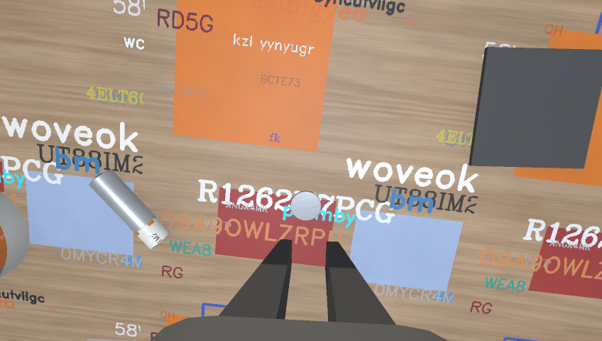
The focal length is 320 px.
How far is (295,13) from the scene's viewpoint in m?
0.168

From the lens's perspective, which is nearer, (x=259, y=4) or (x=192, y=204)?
(x=259, y=4)

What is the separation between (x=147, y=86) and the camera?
0.579ft

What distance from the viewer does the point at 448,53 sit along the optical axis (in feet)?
0.562

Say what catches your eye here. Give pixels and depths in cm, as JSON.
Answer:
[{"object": "battery", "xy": [129, 208], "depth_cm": 17.8}, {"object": "coin", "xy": [305, 205], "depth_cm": 18.8}, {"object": "tile", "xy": [536, 107], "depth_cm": 17.4}]

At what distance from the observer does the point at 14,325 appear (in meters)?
0.210

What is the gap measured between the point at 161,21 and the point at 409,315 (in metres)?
0.230

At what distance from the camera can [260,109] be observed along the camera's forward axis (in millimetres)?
179

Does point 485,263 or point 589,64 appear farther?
point 485,263

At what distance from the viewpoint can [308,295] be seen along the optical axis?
0.203 m

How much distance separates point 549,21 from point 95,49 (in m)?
0.244

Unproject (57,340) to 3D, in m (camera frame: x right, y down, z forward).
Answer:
(-0.164, 0.115, 0.213)

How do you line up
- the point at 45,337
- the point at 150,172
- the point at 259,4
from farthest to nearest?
the point at 45,337, the point at 150,172, the point at 259,4

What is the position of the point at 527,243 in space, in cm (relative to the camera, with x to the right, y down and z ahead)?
(13.9, 4.5, 19.4)

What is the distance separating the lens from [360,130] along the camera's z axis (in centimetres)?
18.0

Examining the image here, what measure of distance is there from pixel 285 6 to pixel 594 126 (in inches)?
7.29

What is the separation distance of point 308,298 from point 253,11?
17.4 centimetres

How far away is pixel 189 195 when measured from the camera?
0.190 m
